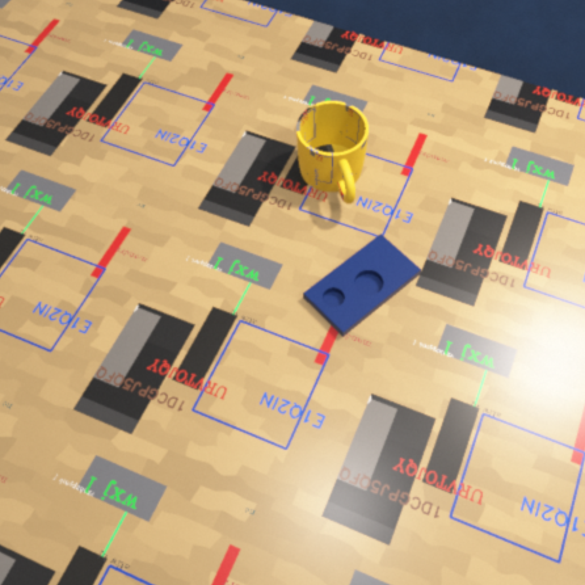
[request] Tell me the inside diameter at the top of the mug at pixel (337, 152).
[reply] 6.6 cm.
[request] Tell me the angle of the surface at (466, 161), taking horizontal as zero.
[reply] 0°.
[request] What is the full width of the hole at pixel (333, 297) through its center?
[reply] 2.1 cm.
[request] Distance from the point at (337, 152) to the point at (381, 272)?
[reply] 15.9 cm.
